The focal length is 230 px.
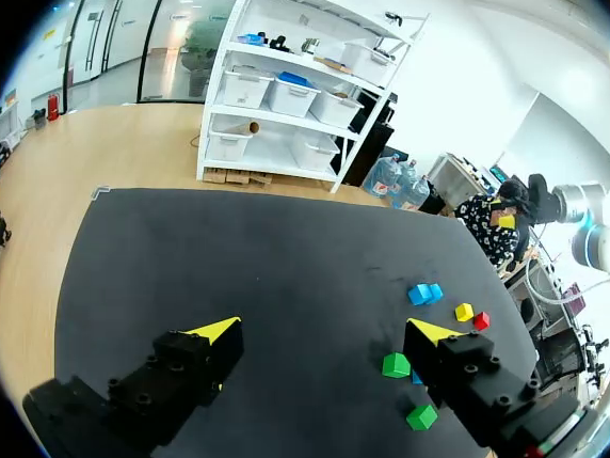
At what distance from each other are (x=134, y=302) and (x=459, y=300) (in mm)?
630

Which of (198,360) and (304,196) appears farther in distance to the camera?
(304,196)

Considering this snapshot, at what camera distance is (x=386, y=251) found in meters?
0.455

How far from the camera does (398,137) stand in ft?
6.812

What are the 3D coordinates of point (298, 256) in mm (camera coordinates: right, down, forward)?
(-11, 45, 362)

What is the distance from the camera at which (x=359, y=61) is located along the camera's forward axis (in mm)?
1093

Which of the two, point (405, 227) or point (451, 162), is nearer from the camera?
point (405, 227)

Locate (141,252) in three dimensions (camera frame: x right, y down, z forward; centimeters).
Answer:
(-23.6, 3.0, 25.8)

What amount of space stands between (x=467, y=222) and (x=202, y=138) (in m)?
1.799

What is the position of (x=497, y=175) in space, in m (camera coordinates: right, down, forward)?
(2.604, -0.782, 2.172)

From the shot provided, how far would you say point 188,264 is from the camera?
0.280m

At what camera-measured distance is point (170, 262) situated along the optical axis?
0.269 meters

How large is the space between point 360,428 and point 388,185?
207.9cm

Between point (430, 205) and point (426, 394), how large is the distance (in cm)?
227.4

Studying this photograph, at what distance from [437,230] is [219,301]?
64.9 cm

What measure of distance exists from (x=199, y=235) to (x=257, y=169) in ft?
4.303

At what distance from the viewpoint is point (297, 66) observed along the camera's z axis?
1394 millimetres

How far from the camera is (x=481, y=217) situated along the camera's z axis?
1098 mm

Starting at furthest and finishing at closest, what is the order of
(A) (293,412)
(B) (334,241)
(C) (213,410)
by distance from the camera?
(B) (334,241) > (A) (293,412) > (C) (213,410)

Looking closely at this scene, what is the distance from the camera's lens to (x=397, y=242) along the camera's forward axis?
1.608 ft

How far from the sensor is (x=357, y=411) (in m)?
0.211

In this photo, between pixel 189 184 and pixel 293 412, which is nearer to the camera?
pixel 293 412

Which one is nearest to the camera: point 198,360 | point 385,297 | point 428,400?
point 198,360
